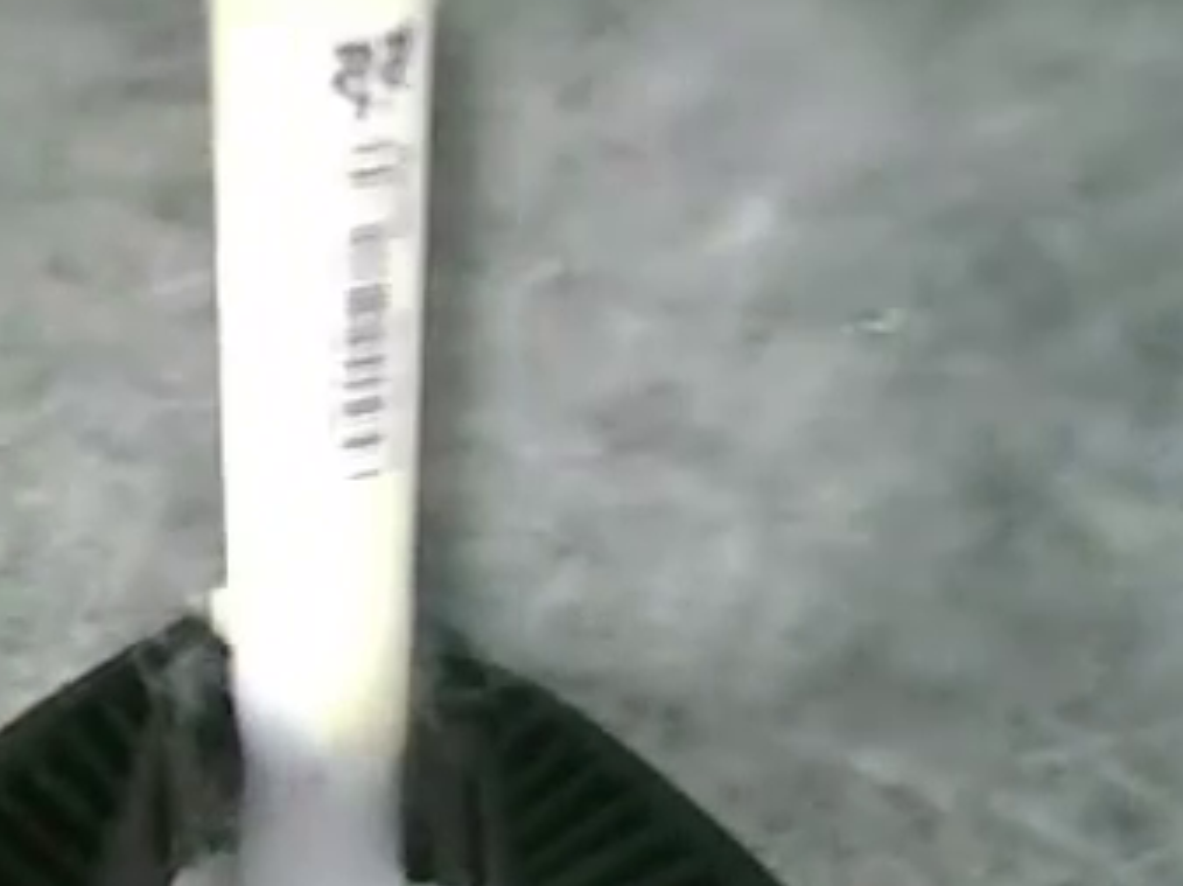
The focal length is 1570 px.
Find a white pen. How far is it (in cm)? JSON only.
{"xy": [323, 106], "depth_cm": 8.3}
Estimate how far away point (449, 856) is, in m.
0.110
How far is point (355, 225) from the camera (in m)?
0.087
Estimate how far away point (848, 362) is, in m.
0.099
